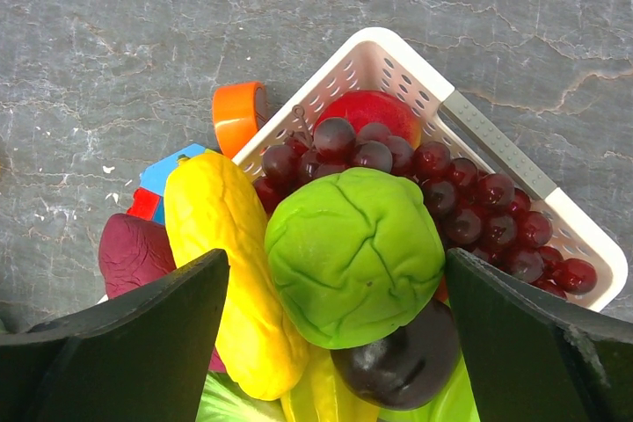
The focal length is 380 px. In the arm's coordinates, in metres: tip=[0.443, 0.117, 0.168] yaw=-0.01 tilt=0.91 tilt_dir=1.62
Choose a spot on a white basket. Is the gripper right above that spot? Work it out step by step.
White basket: pixel (374, 63)
Spot straight below the gripper: (336, 255)
Error right in the picture ≈ 0.016 m
Error up in the picture ≈ 0.113 m
Picture right, in the arm's axes = (cos(yaw), sin(yaw)) = (cos(-0.01), sin(-0.01)) = (1.000, -0.010)
Picture up, in the arm's axes = (-sin(yaw), cos(yaw)) = (0.010, 1.000)
Move = error right × picture right + error up × picture up = 0.016 × (1.000, -0.010) + 0.113 × (0.010, 1.000) = (0.017, 0.113) m
New position = tip + move = (0.443, 0.117) + (0.017, 0.113) = (0.460, 0.230) m
Length of the move = √(0.017² + 0.113²) = 0.114 m
Lined up (within 0.02 m)? 0.114 ≥ 0.02, so no
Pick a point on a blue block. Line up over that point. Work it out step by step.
Blue block: pixel (154, 176)
Spot straight below the gripper: (336, 255)
Error right in the picture ≈ -0.150 m
Error up in the picture ≈ 0.047 m
Picture right, in the arm's axes = (cos(yaw), sin(yaw)) = (cos(-0.01), sin(-0.01)) = (1.000, -0.010)
Picture up, in the arm's axes = (-sin(yaw), cos(yaw)) = (0.010, 1.000)
Move = error right × picture right + error up × picture up = -0.150 × (1.000, -0.010) + 0.047 × (0.010, 1.000) = (-0.150, 0.049) m
New position = tip + move = (0.443, 0.117) + (-0.150, 0.049) = (0.293, 0.166) m
Length of the move = √((-0.150)² + 0.049²) = 0.158 m
Lined up to begin with (within 0.02 m)? 0.158 ≥ 0.02, so no
